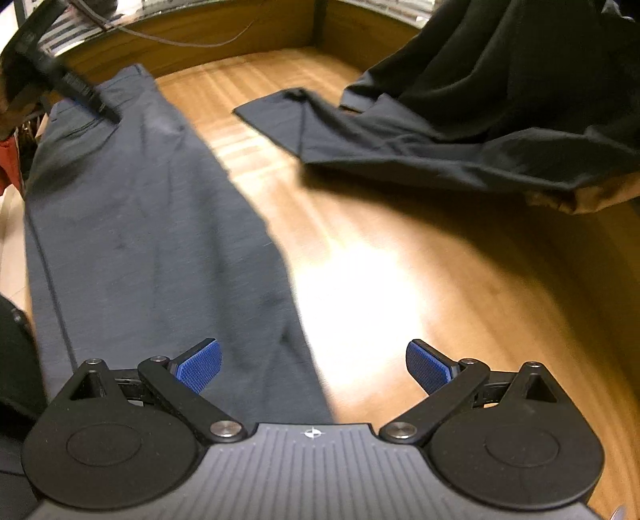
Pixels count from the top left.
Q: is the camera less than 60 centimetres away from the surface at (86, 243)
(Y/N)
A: Y
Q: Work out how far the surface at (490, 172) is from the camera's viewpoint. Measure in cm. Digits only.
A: 24.2
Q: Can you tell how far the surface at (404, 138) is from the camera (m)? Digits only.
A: 0.329
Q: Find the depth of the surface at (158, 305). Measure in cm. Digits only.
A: 22.6
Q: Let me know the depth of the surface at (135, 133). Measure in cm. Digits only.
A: 29.5
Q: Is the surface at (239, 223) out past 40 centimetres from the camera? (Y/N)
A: N
